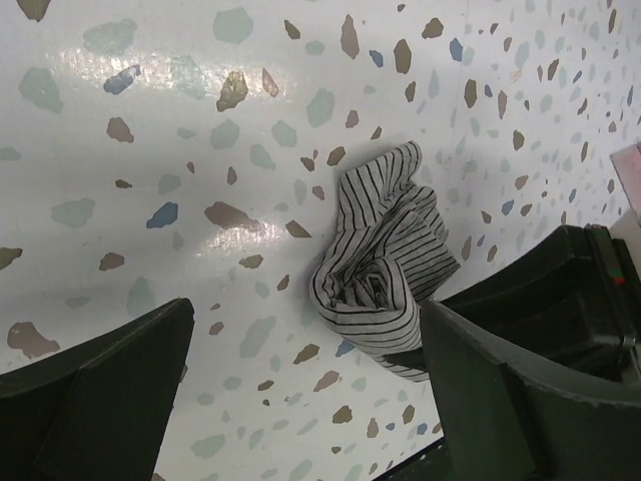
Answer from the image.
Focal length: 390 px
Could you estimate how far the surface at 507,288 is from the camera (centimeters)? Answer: 20
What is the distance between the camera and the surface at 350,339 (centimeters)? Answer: 23
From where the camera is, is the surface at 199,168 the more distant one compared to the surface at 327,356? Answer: no
